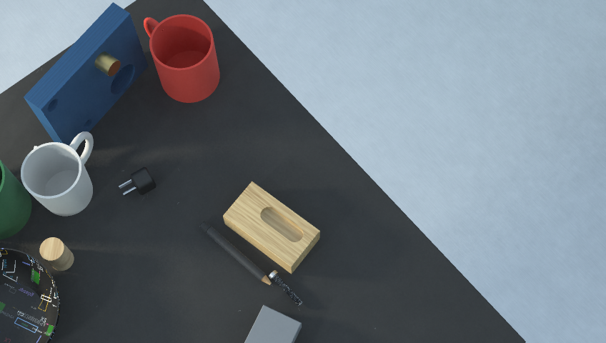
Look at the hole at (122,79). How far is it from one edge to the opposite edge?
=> 2 inches
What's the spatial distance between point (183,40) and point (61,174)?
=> 10 inches
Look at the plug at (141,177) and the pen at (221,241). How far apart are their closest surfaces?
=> 3 inches
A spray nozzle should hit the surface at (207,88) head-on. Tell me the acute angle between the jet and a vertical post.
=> 90 deg
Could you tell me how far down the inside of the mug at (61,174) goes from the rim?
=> 3 inches
